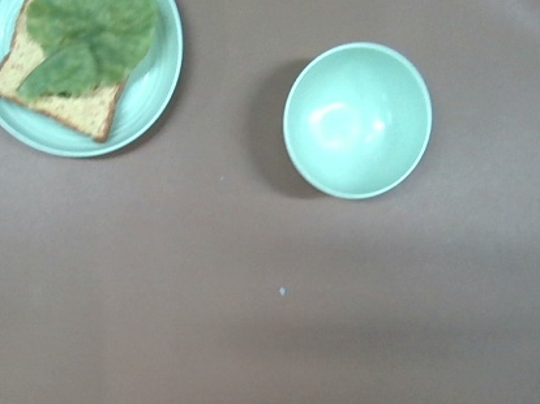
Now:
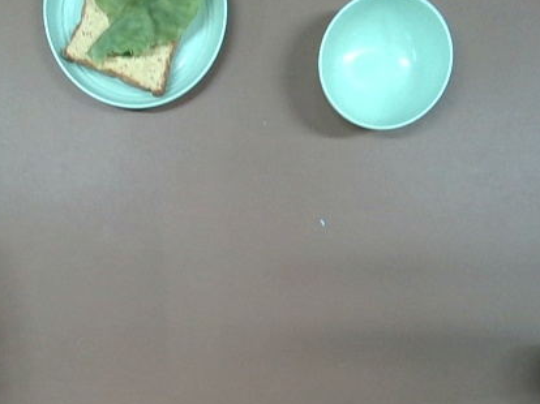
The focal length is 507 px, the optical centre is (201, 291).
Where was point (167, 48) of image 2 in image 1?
[111, 90]
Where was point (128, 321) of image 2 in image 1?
[59, 393]
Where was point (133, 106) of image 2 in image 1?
[70, 153]
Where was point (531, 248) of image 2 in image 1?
[501, 326]
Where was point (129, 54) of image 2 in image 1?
[66, 94]
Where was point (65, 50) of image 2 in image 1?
out of view
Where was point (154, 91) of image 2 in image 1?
[95, 138]
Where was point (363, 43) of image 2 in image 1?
[333, 98]
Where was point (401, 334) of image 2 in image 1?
out of view
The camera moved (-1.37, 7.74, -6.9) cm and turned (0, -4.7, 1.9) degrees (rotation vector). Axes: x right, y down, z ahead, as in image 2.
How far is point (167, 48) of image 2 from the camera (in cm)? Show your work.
Match in image 1: (111, 90)
Lens distortion: small
With the camera's turn undone = (111, 90) rotated by (0, 4.7, -1.9) degrees = (147, 95)
Shift in y = 95 - 48 = 47 px
Pixels from centre = 95 - 291 = -196 px
Depth = (focal length * move down - pixels from centre * move ahead) / shift = (507 * 7.74 - (-196) * (-6.9)) / 47 = (3924.18 - 1352.4) / 47 = 2571.78 / 47 = 54.7 cm
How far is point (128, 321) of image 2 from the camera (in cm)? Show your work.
Match in image 1: (59, 393)
Lens distortion: small
With the camera's turn undone = (59, 393) rotated by (0, 4.7, -1.9) degrees = (106, 395)
Shift in y = 395 - 321 = 74 px
Pixels from centre = 395 - 291 = 104 px
Depth = (focal length * move down - pixels from centre * move ahead) / shift = (507 * 7.74 - 104 * (-6.9)) / 74 = (3924.18 - (-717.6)) / 74 = 4641.78 / 74 = 62.7 cm
